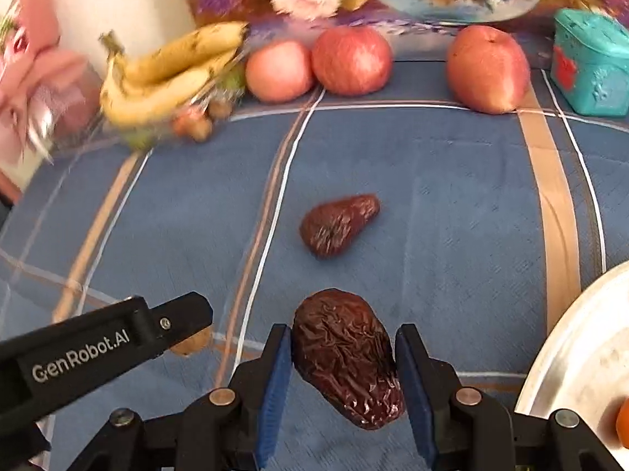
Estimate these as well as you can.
Test: the wrinkled dark date width greater than 2 cm? Answer in JSON.
Answer:
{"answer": true}
The teal box and the wrinkled dark date: which is further from the camera? Answer in JSON.
Answer:
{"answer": "teal box"}
How far does the camera sit from the blue plaid cloth? [cm] Answer in JSON.
Answer:
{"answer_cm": 22.0}
